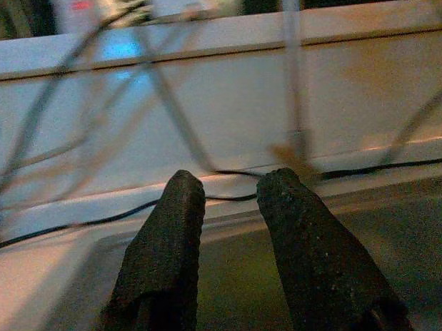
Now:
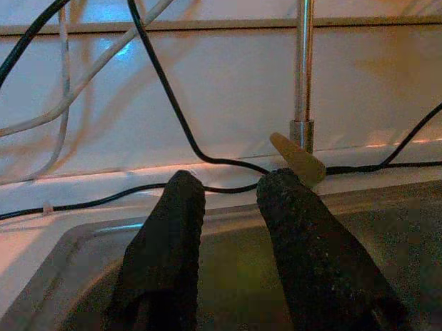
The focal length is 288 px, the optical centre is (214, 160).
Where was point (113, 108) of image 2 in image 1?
[128, 131]
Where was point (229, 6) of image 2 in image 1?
[224, 35]
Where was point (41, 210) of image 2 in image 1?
[70, 226]
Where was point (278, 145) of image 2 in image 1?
[279, 154]
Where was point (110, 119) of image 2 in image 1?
[125, 141]
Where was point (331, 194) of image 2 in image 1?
[331, 196]
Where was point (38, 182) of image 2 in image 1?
[65, 201]
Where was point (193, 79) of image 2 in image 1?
[196, 100]
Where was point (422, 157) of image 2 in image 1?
[418, 155]
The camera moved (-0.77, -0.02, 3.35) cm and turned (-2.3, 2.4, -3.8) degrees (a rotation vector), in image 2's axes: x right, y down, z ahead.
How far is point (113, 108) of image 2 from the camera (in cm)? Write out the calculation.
Match in image 1: (128, 131)
Lens distortion: small
Without the rotation = (128, 131) rotated by (2.3, -2.4, 3.8) degrees = (117, 113)
Disparity in y = 113 - 108 = 5 px, too small to triangulate
Depth ≈ 31.2 cm
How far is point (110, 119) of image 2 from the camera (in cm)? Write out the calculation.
Match in image 1: (125, 141)
Lens distortion: small
Without the rotation = (125, 141) rotated by (2.3, -2.4, 3.8) degrees = (113, 123)
Disparity in y = 123 - 119 = 4 px, too small to triangulate
Depth ≈ 31.6 cm
